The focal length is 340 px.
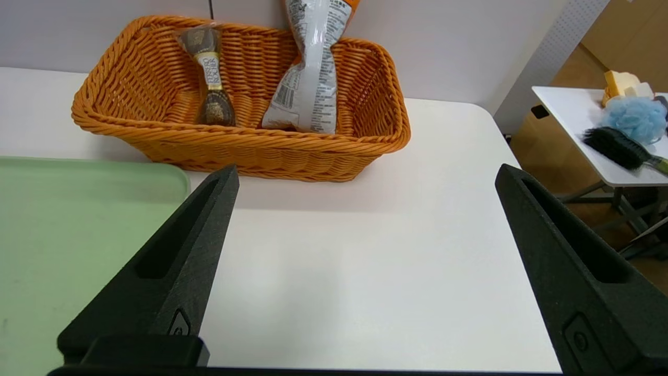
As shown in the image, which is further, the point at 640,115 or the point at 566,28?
the point at 566,28

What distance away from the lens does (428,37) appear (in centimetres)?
44.6

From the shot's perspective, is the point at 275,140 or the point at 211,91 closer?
the point at 275,140

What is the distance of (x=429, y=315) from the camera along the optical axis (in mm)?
300

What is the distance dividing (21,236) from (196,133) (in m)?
0.179

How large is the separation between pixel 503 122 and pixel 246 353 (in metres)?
1.657

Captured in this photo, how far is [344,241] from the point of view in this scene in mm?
339

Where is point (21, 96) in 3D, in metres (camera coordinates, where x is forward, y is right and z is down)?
(0.399, -0.373, -0.113)

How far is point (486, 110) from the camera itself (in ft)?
1.742

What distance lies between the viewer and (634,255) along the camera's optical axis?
133.9cm

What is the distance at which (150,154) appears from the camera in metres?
0.336

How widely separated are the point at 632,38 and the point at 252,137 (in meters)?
3.417

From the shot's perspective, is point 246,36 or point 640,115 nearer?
point 246,36

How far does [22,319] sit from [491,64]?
587mm

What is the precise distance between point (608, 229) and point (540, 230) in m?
1.798

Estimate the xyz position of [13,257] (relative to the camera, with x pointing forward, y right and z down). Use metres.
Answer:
(0.277, -0.266, 0.053)

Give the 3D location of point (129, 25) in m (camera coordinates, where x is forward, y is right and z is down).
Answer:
(0.363, -0.223, -0.181)

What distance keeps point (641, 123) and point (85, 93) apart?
3.894 ft

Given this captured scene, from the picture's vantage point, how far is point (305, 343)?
0.268 metres

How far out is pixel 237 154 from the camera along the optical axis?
327mm

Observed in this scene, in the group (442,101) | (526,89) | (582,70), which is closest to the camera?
(442,101)

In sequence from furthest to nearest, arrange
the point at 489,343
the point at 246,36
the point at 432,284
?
the point at 246,36 > the point at 432,284 > the point at 489,343

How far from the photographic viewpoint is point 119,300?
0.234ft
